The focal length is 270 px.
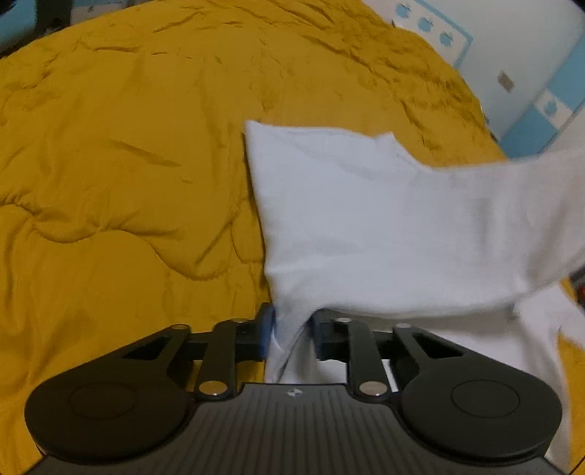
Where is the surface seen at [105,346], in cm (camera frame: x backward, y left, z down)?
(-11.5, 10.3, 5.6)

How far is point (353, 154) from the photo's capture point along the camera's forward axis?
0.969 feet

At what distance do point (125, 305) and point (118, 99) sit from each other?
0.756 feet

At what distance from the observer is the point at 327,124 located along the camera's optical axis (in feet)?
1.122

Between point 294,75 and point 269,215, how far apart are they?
0.344 meters

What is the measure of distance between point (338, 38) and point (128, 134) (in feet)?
3.133

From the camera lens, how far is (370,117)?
0.419m

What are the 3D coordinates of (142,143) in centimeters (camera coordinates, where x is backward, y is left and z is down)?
(-20.2, 13.3, -8.9)

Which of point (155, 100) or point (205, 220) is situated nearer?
point (205, 220)

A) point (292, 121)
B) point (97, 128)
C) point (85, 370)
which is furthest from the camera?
point (292, 121)

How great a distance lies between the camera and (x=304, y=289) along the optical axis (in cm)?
15.6

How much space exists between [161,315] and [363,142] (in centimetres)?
29.8

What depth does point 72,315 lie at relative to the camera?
0.372 ft

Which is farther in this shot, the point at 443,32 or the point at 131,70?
the point at 443,32

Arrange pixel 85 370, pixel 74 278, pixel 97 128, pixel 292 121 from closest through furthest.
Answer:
1. pixel 85 370
2. pixel 74 278
3. pixel 97 128
4. pixel 292 121

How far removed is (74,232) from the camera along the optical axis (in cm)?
13.9

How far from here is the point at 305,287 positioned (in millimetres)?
157

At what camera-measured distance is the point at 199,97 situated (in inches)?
10.61

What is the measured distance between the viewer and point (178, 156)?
210 millimetres

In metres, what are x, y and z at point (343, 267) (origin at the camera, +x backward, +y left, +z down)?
(-0.171, -0.032, 0.015)

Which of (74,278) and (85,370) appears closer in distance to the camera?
(85,370)

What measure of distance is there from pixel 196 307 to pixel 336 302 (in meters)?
0.083

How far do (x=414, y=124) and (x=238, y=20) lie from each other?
1.818ft
